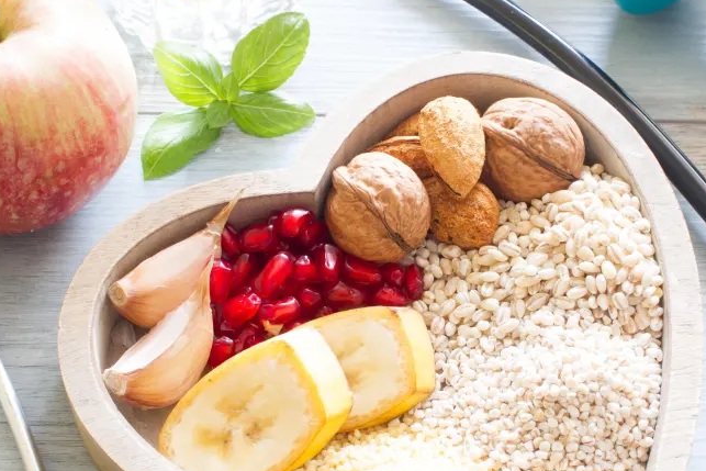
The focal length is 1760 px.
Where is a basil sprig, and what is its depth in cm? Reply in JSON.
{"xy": [226, 92], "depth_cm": 53.4}
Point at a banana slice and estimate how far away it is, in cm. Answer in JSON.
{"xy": [258, 414], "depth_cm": 46.6}
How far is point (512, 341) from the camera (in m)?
0.492
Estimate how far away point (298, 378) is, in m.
0.462
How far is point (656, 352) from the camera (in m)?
0.476
